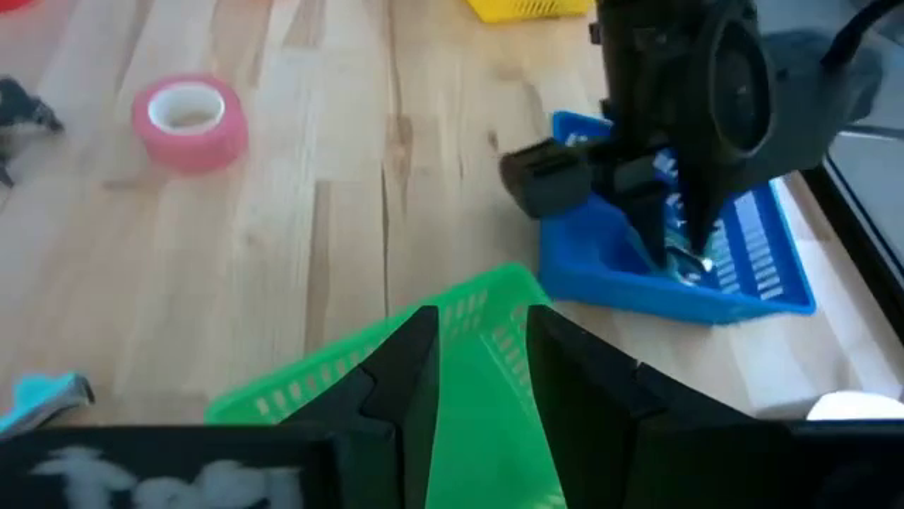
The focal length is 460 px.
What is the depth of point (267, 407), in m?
0.187
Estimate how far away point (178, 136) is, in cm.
26.8
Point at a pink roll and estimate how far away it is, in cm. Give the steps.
Pixel: (195, 139)
Edges: (141, 139), (241, 109)
Size in the image = √((241 − 141)² + (139 − 109)²) = 104 px
Real size ≈ 5.8 cm
Distance = focal length × real size / size in the image = 460 × 5.8 / 104 = 25.7 cm
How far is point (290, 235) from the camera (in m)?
0.275
